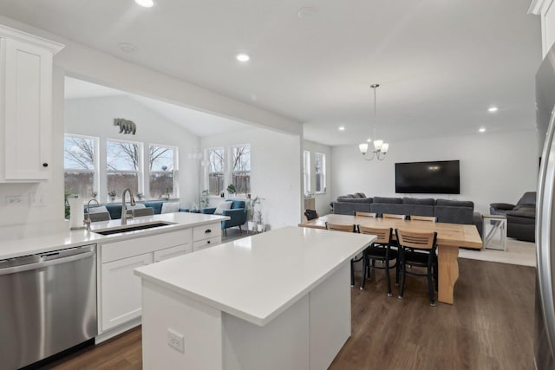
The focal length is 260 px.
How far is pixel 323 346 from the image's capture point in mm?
1766

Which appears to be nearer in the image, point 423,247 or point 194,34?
point 194,34

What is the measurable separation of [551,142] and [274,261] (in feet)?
4.14

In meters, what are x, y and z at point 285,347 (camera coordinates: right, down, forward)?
(0.04, 0.87, 1.39)

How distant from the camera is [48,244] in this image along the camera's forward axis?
1.94 metres

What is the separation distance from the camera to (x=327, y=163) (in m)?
10.0

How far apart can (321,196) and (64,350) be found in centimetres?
823

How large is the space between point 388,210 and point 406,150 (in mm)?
3796

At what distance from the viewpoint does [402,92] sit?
13.0ft

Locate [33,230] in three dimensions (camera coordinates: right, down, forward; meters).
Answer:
(-2.09, 0.39, 2.24)

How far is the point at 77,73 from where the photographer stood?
2506mm

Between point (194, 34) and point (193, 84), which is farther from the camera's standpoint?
point (193, 84)

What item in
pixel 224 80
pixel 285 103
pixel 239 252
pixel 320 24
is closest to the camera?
pixel 239 252

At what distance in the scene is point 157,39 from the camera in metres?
2.44

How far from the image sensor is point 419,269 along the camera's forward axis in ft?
13.0

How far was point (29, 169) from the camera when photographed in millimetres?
2021

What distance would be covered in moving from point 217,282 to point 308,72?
109 inches

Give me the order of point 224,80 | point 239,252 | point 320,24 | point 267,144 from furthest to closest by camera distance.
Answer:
point 267,144
point 224,80
point 320,24
point 239,252

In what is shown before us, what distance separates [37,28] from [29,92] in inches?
27.8

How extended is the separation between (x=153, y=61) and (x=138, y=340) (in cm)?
277

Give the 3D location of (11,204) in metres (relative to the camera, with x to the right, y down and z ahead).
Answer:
(-2.18, 0.16, 2.14)

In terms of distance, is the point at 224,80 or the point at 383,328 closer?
the point at 383,328

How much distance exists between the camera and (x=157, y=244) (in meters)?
2.56
